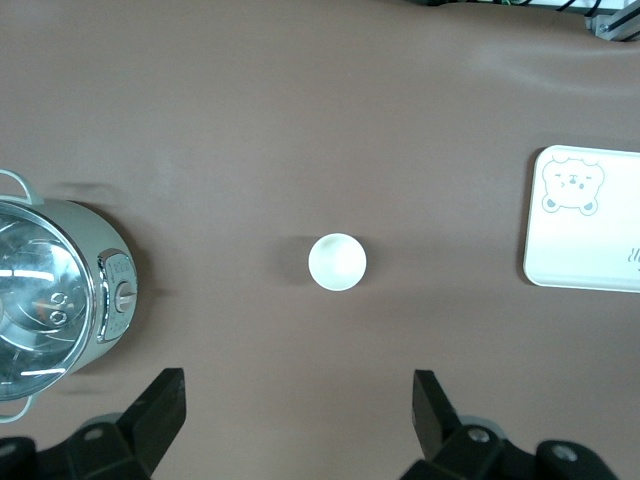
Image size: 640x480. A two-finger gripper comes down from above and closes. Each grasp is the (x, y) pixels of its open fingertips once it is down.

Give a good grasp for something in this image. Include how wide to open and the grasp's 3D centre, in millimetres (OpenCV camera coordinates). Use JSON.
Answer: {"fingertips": [[309, 278], [360, 240]], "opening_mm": 90, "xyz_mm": [17, 21, 548]}

